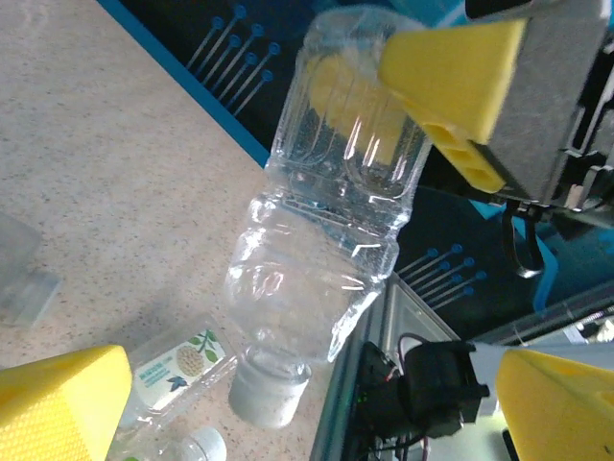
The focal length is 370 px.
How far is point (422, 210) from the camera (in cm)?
64.6
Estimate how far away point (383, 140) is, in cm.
12.6
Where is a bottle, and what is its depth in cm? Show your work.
Position in the image: (203, 446)
Edge pixels: (138, 443), (224, 443)
Span in pixels = 224 - 138 = 86 px
True span ≈ 6.7 cm
Distance from the camera = focal length * true span / span in pixels = 370 * 6.7 / 86 = 28.8 cm
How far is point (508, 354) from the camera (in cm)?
8.7
